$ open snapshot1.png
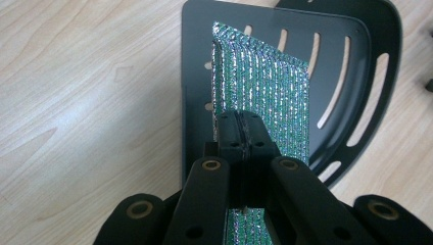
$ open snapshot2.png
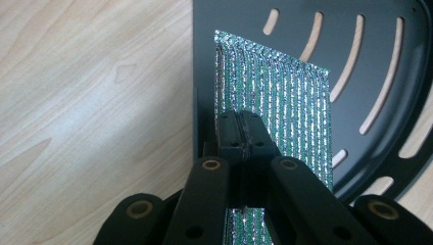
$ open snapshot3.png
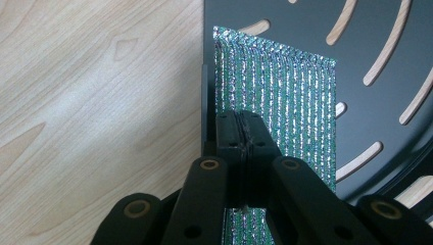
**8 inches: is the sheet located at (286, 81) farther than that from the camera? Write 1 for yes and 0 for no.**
0

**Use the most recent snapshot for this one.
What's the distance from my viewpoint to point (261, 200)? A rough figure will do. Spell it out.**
Three inches.

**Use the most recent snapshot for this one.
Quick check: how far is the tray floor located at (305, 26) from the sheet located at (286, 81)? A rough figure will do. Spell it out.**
Two inches.

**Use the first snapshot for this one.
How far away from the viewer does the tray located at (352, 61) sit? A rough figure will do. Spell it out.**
Ten inches.

